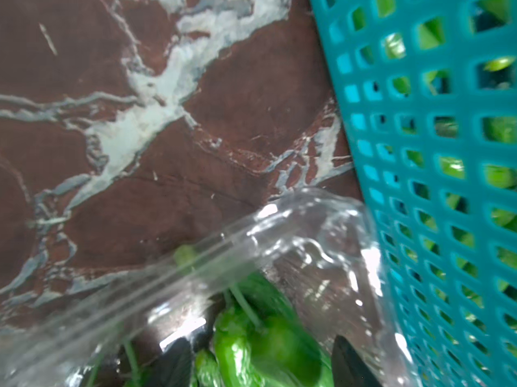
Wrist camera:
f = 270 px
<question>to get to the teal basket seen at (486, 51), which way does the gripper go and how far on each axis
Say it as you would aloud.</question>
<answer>Five centimetres to the right, nine centimetres up, zero centimetres back.</answer>
